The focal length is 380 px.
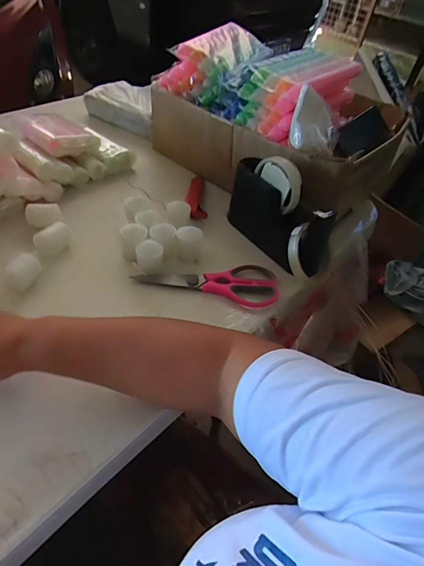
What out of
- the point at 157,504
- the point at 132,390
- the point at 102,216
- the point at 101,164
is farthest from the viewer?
the point at 101,164

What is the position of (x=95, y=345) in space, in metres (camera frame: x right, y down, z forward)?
(-0.110, 0.059, 0.357)

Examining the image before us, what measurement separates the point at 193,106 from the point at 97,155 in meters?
0.200

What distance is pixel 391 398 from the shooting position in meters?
0.240

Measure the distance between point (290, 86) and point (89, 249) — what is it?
38.7cm

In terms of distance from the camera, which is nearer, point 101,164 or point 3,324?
point 3,324

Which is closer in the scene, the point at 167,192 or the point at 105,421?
the point at 105,421

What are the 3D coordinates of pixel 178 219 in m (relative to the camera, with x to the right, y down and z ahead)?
(-0.053, -0.100, 0.597)

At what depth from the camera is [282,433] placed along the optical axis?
26.1 centimetres

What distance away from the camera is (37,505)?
1.090 ft

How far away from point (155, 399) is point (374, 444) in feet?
0.650

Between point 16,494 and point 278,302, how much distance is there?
361 millimetres

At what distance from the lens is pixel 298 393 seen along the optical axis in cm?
26.8

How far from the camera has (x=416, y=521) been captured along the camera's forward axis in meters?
0.176

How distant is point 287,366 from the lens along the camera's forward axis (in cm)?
29.5

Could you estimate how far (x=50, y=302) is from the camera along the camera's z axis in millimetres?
494

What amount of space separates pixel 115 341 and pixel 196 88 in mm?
523

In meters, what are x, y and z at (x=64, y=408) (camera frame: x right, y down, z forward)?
(-0.153, 0.129, 0.389)

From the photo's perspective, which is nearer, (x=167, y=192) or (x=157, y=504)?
(x=157, y=504)

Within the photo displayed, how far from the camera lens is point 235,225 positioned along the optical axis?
62.7 cm

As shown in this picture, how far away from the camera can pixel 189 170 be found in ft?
2.522

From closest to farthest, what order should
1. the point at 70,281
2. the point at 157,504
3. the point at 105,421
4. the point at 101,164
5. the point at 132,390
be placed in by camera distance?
the point at 132,390, the point at 105,421, the point at 157,504, the point at 70,281, the point at 101,164

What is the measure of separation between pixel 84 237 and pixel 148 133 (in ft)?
1.164
